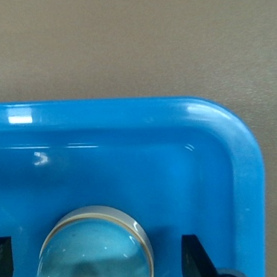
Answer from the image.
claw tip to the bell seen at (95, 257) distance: 2.9cm.
